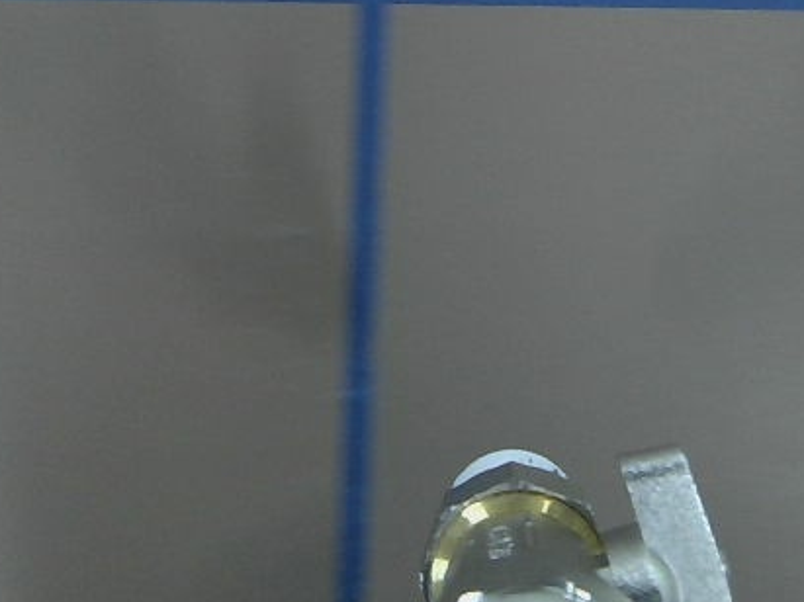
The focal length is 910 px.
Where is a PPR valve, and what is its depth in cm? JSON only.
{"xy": [521, 559], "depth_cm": 17.3}
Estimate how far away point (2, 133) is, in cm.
29.6
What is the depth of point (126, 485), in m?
0.307
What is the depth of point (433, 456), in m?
0.317
